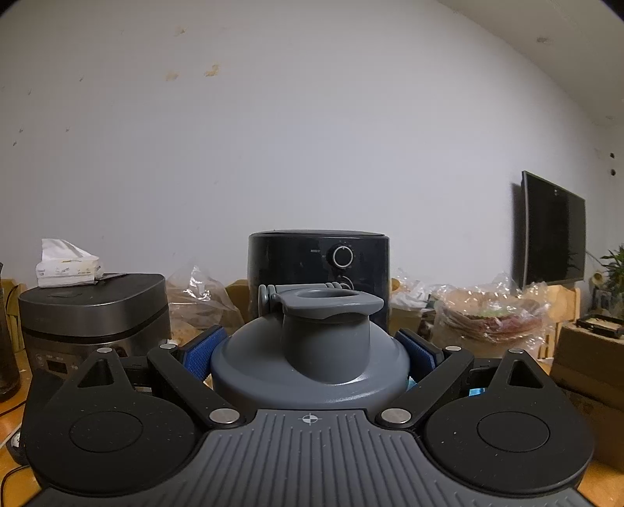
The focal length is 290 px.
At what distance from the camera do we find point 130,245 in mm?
738

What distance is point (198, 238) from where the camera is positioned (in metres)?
0.794

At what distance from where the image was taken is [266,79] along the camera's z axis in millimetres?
800

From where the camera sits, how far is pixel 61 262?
0.343 metres

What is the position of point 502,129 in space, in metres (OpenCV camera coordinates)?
(0.955, -0.661, 1.091)

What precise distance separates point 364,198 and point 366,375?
88.1cm

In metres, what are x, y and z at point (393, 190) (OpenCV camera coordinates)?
(0.290, -0.249, 0.947)

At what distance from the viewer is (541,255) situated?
1.128 m

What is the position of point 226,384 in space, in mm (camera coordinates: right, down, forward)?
(-29, 43, 93)

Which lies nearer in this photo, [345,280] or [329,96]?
[345,280]

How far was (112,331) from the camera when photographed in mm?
304

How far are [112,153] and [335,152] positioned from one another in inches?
28.08

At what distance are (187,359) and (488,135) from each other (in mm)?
1451

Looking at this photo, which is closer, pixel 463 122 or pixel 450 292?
pixel 450 292

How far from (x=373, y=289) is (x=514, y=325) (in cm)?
27.0

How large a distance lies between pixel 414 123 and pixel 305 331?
109.9 cm

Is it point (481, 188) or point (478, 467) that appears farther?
point (481, 188)

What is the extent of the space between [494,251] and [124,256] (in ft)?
4.704

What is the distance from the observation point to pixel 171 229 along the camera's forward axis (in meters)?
0.770

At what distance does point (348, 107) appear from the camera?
88.0 centimetres

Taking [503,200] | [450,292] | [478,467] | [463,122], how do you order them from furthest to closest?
[503,200] > [463,122] > [450,292] > [478,467]

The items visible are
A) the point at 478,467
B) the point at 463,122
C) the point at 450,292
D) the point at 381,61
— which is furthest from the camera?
the point at 463,122

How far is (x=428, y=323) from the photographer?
24.75 inches
